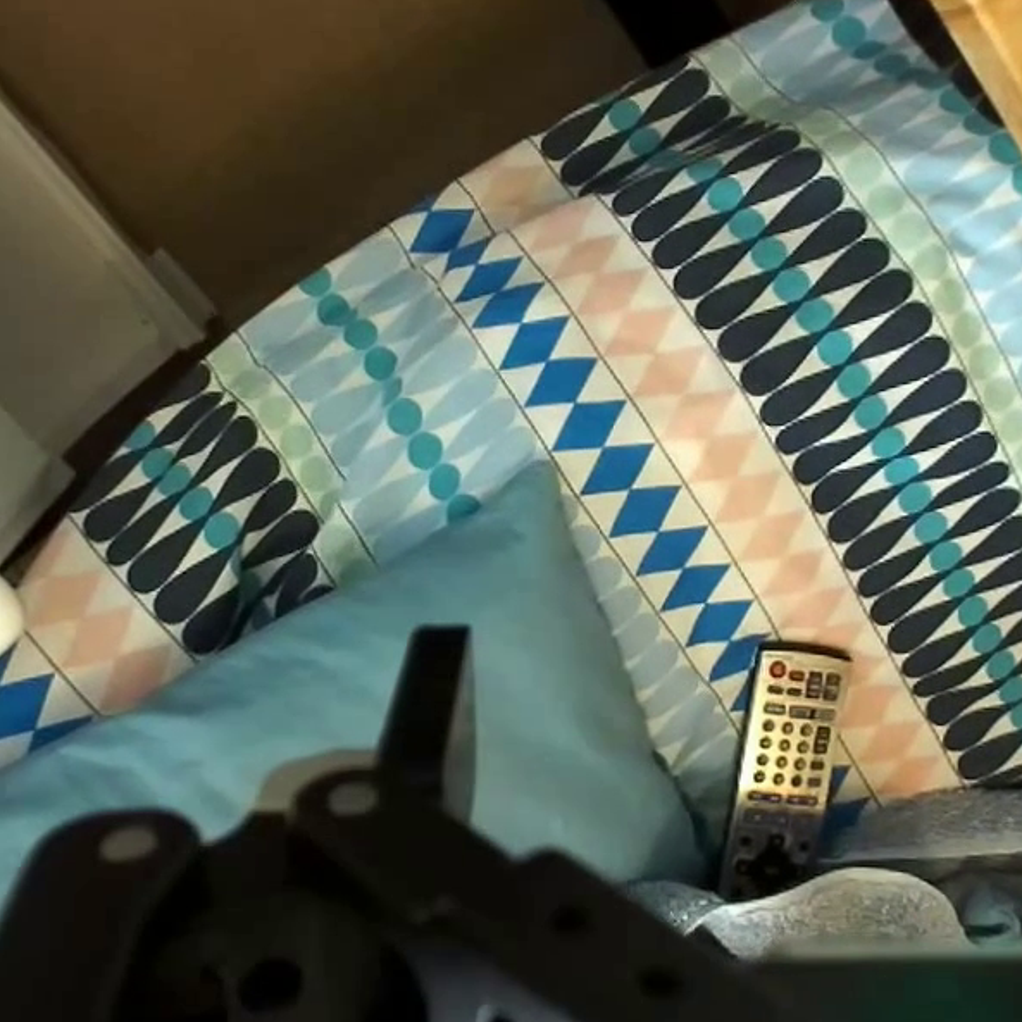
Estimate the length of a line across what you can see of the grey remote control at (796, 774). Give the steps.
Actual size ≈ 5.0 cm
Edges: (740, 765), (831, 780)
Apparent size = √((831 − 740)² + (780 − 765)²) = 92 px
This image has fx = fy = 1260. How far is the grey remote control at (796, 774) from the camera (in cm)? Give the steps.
Distance = focal length × actual size ÷ apparent size = 1260 × 5.0 ÷ 92 = 68.5 cm
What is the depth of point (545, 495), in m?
0.574
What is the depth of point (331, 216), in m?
1.165
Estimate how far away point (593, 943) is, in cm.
8.8
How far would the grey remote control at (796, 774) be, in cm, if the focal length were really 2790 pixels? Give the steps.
Distance = focal length × actual size ÷ apparent size = 2790 × 5.0 ÷ 92 = 151.6 cm
